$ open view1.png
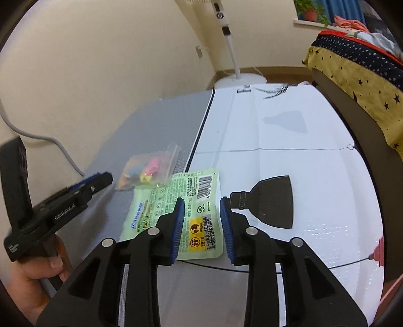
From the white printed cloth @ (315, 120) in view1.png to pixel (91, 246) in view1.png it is 37.2 cm.
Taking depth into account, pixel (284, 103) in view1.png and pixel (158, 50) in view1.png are 53.4 cm apart.
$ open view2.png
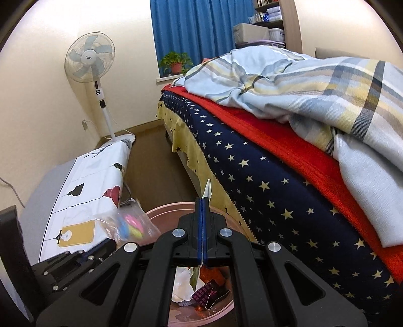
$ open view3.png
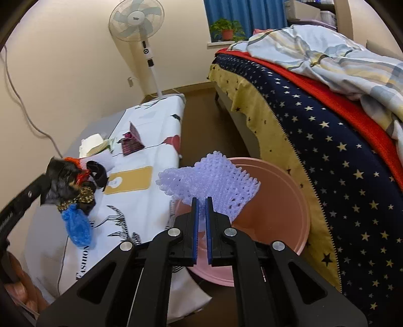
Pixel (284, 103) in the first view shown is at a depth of 22.5 cm.
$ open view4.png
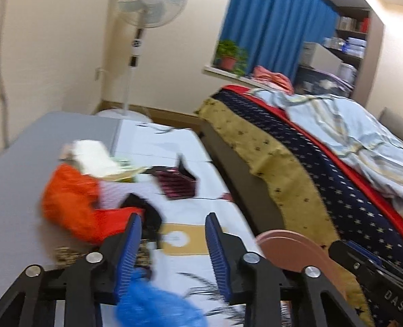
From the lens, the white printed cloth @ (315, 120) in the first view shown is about 17.9 cm away.
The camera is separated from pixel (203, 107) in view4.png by 126.3 cm.
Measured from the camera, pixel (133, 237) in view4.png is 9.6 cm away.
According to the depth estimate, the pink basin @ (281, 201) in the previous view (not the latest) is 29.7 cm from the camera.
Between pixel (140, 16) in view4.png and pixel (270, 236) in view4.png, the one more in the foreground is pixel (270, 236) in view4.png.
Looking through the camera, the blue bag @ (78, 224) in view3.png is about 18.0 cm away.
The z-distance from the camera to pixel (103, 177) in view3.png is 28.5 cm.
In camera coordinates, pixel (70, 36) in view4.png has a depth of 51.3 cm.
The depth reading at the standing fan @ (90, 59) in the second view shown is 73.3 cm.
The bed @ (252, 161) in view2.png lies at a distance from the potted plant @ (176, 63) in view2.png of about 178.7 cm.
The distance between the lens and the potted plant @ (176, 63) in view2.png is 148.5 cm.
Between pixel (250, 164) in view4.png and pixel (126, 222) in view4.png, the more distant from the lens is pixel (250, 164) in view4.png.
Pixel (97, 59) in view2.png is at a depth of 78.5 cm.
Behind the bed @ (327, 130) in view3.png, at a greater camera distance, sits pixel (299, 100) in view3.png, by 4.9 cm.
